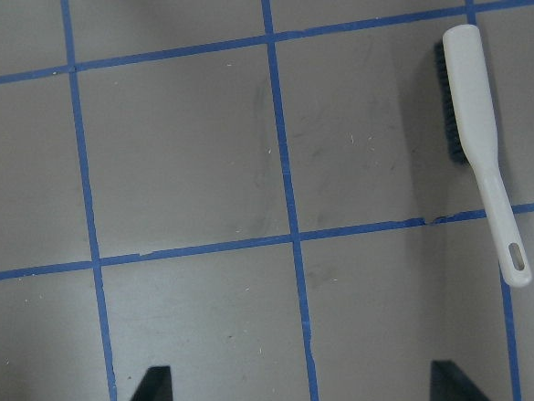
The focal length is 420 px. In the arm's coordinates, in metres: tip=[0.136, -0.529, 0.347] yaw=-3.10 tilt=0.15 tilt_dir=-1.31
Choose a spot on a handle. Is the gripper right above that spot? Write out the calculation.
Handle: pixel (513, 259)
Going straight down, the gripper lands at: (289, 282)
Offset right in the picture ≈ 0.219 m
Offset up in the picture ≈ 0.027 m
Picture right, in the arm's axes = (cos(yaw), sin(yaw)) = (cos(-3.10), sin(-3.10)) = (-0.999, -0.042)
Picture up, in the arm's axes = (-sin(yaw), cos(yaw)) = (0.042, -0.999)
Move = offset right × picture right + offset up × picture up = 0.219 × (-0.999, -0.042) + 0.027 × (0.042, -0.999) = (-0.218, -0.036) m
New position = tip + move = (0.136, -0.529) + (-0.218, -0.036) = (-0.082, -0.565) m
Length of the move = √((-0.218)² + (-0.036)²) = 0.221 m
Lined up (within 0.02 m)? 0.221 ≥ 0.02, so no
